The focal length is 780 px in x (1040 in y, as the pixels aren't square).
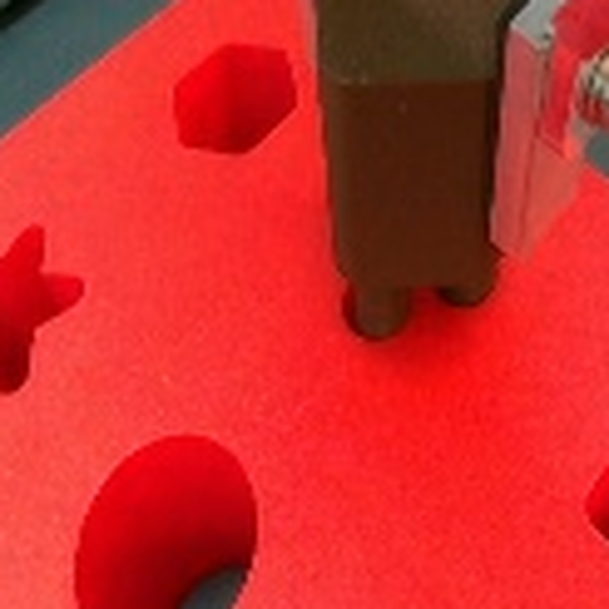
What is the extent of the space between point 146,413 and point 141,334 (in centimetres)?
1.6

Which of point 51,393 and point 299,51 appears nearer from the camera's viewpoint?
point 51,393

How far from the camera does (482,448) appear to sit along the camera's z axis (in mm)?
148

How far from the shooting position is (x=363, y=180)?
0.131 m

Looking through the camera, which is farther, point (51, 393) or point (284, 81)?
point (284, 81)

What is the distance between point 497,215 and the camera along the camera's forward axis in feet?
0.435

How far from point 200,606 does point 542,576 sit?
3.62 inches

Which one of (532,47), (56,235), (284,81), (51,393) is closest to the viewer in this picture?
(532,47)

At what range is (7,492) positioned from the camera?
164 mm

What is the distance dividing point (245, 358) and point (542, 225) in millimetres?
68

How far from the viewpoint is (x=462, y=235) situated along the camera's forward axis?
137mm

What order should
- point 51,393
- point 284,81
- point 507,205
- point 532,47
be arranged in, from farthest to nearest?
point 284,81 → point 51,393 → point 507,205 → point 532,47

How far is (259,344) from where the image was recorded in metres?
0.170

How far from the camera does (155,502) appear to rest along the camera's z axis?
173 mm

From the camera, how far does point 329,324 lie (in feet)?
0.553

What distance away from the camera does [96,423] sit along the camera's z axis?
0.168 metres

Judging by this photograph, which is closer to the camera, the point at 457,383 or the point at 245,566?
the point at 457,383

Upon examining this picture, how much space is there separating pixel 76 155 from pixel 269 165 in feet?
0.174

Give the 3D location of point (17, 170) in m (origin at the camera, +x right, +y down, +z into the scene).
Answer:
(-0.075, -0.027, 0.211)

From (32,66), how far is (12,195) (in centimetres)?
12.5

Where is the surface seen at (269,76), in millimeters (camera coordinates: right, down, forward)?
(-10, -49, 224)

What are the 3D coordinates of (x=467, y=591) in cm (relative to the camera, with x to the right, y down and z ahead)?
(2.9, 3.8, 13.6)

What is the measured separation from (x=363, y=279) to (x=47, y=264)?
0.086 metres
